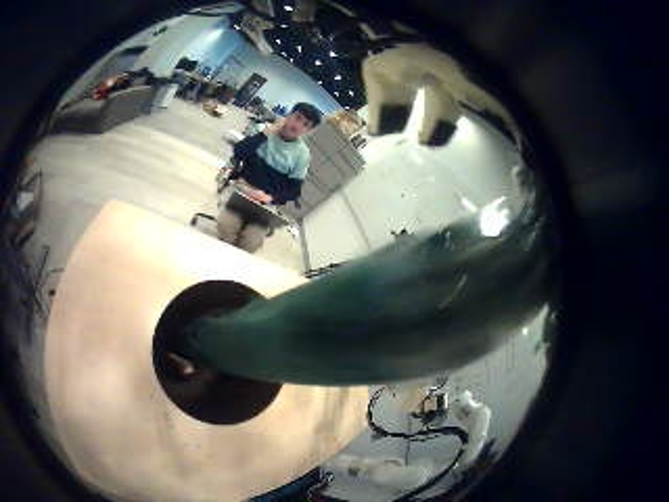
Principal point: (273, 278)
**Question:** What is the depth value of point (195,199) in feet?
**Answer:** Roughly 4.4 ft

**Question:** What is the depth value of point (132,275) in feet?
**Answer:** Roughly 0.9 ft

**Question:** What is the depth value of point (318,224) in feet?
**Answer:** Roughly 6.9 ft

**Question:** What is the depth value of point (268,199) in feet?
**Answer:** Roughly 3.2 ft

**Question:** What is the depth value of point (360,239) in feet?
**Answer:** Roughly 5.0 ft

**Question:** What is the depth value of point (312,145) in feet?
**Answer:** Roughly 4.8 ft

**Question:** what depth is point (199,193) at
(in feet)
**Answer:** Roughly 4.7 ft

